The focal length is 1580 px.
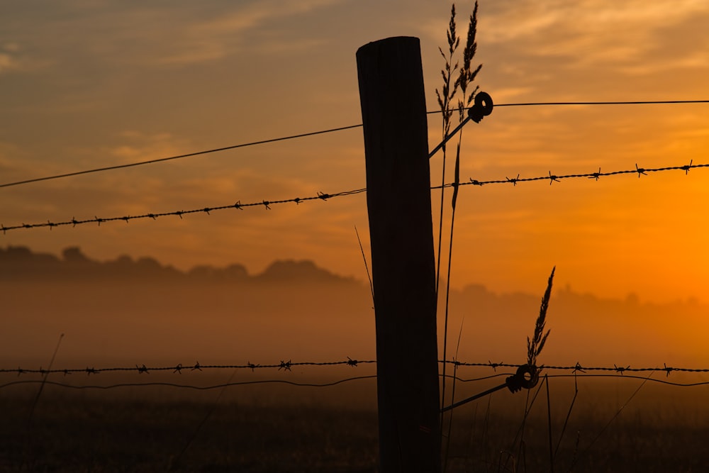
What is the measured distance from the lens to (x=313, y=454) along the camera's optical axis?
17.4 meters

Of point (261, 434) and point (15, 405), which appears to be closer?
point (261, 434)

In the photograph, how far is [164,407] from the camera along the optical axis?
27469mm

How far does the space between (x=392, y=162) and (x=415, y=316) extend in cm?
59

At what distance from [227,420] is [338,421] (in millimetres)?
2124

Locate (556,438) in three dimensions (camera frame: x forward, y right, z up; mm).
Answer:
(23656, 3035, -3029)

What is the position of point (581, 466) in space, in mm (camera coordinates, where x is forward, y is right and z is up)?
(16109, 2320, -2352)

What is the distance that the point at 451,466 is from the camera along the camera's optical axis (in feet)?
48.4

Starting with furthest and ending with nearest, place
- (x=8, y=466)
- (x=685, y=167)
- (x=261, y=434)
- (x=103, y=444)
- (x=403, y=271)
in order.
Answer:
(x=261, y=434) → (x=103, y=444) → (x=8, y=466) → (x=685, y=167) → (x=403, y=271)

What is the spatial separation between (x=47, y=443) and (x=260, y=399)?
56.5ft

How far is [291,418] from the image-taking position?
26.9 metres

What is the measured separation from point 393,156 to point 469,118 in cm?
78

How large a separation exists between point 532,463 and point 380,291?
10389 mm

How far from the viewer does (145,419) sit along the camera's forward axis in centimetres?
2295

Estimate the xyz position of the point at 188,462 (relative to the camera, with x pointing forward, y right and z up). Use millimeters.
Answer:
(15406, -1616, -2208)

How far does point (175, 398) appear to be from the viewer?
36.7 meters

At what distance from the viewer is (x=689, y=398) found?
76.1 metres

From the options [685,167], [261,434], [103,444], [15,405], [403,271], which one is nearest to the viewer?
[403,271]

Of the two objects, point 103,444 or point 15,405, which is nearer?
point 103,444

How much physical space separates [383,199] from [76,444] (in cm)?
1209

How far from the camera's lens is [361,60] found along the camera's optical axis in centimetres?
619

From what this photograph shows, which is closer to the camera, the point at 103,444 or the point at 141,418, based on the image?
the point at 103,444

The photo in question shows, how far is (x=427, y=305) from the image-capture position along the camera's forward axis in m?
5.82
